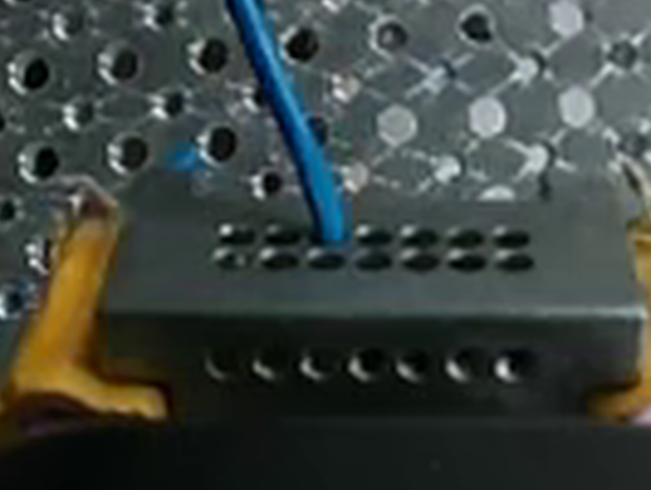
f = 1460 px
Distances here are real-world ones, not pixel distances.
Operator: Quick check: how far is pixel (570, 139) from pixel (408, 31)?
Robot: Roughly 4.3 centimeters.
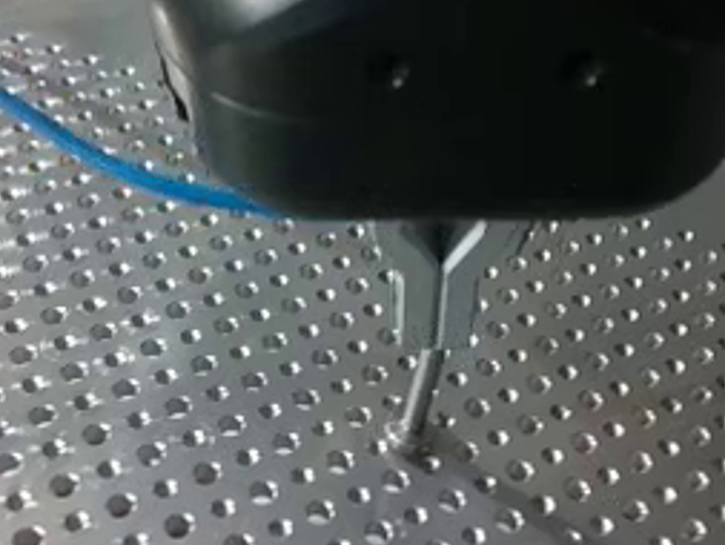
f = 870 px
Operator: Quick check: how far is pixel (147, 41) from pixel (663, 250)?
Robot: Roughly 27.7 centimeters.
